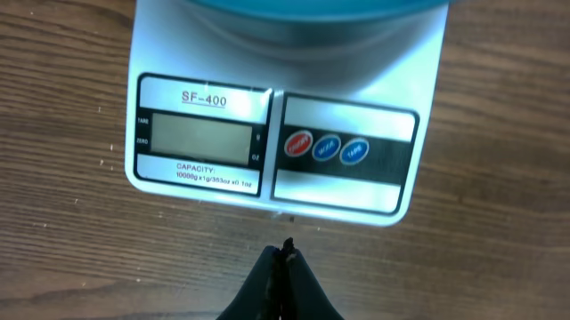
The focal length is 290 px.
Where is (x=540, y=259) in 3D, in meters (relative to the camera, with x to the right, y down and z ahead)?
(0.149, 0.058, 0.168)

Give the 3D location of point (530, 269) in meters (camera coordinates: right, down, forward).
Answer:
(0.143, 0.064, 0.168)

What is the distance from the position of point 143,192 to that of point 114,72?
0.231 ft

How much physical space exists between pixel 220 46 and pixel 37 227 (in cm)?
15.1

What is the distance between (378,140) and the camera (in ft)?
0.477

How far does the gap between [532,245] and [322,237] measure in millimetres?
123

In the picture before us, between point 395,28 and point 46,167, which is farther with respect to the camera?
point 46,167

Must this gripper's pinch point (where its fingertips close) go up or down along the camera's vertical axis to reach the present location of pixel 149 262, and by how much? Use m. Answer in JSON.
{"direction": "down", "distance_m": 0.026}

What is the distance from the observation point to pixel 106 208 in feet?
0.549

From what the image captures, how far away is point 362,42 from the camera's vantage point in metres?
0.139

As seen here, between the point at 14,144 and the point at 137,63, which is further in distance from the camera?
the point at 14,144

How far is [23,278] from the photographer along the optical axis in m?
0.170

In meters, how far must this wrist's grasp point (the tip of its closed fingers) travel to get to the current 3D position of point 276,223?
0.073

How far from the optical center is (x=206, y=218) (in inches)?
6.60

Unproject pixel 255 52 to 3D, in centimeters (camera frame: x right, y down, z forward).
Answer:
(-1.5, -5.3, 14.1)

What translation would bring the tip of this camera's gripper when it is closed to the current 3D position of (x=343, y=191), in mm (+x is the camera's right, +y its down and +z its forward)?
(31, -18, 55)

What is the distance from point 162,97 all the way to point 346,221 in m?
0.120

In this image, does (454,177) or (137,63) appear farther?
(454,177)

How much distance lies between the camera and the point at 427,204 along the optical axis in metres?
0.167

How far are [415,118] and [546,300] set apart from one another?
0.139 meters

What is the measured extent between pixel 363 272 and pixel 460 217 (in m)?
0.064

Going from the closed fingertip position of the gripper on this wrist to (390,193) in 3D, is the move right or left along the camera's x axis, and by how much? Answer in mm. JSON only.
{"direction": "right", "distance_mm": 55}

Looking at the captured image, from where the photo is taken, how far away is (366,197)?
15.1 cm

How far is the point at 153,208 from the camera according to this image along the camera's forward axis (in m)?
0.168

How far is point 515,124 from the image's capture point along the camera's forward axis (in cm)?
16.4
